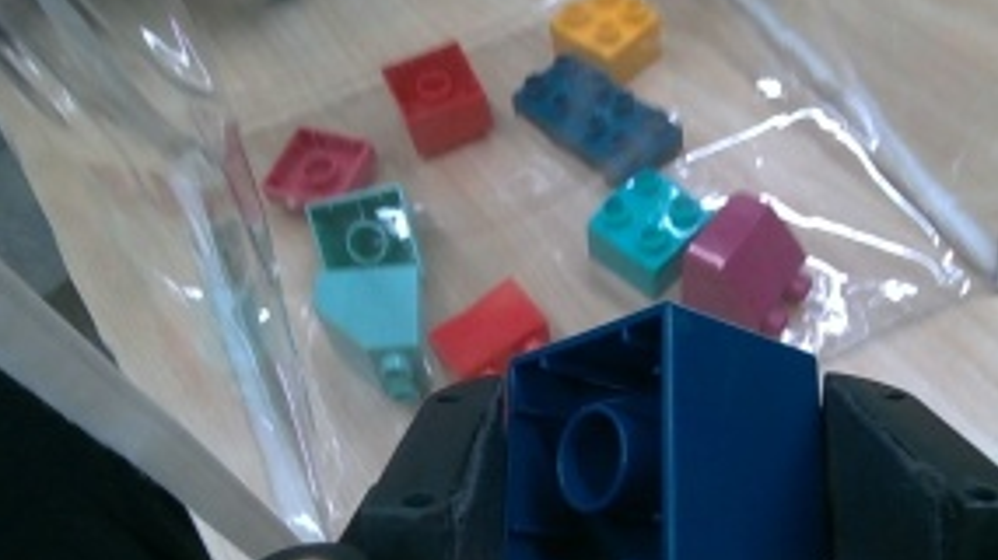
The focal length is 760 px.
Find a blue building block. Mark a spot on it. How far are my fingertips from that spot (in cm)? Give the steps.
Where the fingertips would meet: pixel (657, 422), depth ≈ 11.2 cm
Blue building block: pixel (579, 106), depth ≈ 29.0 cm
Ahead = object depth − fingertip depth = 29.0 − 11.2 = 17.8 cm
Right of the fingertips ≈ -1.6 cm
Down from the fingertips ≈ -11.0 cm
Total distance = √(ahead² + right² + down²) = √(17.8² + (-1.6)² + (-11.0)²) = 21.0 cm
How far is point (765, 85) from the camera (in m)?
0.30
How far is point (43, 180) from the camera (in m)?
0.30
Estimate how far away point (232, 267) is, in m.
0.28
